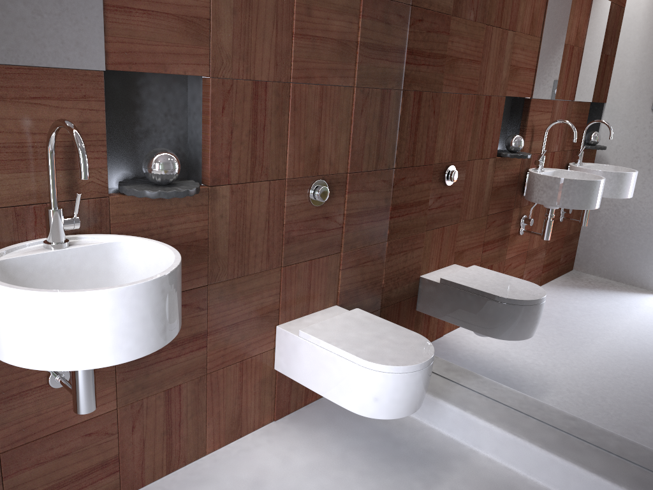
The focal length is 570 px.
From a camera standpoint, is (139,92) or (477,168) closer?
(139,92)

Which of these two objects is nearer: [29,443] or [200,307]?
[29,443]

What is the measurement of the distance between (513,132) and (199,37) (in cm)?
111

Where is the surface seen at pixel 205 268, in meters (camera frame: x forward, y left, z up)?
(1.78, 0.38, -0.08)

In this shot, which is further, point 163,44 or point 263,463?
point 263,463

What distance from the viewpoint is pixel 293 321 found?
2.13 m

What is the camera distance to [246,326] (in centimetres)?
197

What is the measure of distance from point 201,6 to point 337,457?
1.54m

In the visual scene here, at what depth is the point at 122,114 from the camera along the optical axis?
5.19 ft

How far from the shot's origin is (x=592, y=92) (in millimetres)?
1797

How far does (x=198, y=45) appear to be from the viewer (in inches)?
62.0

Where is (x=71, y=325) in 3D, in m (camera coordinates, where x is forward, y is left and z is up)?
(1.09, 0.49, -0.16)

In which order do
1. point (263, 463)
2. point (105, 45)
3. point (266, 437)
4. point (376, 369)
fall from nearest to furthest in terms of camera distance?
point (105, 45) < point (376, 369) < point (263, 463) < point (266, 437)

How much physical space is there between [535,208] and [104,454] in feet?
5.26

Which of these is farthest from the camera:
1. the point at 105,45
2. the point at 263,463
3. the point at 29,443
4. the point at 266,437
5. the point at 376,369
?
the point at 266,437

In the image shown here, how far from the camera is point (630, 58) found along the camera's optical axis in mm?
1709

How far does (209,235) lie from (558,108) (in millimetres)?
1216

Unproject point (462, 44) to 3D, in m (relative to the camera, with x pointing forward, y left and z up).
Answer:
(2.07, -0.50, 0.74)

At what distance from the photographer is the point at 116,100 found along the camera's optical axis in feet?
5.12

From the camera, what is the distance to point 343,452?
2048mm

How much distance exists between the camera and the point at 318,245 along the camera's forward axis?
2.14 metres

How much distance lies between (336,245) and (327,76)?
644 mm

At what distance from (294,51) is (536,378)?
1.44m
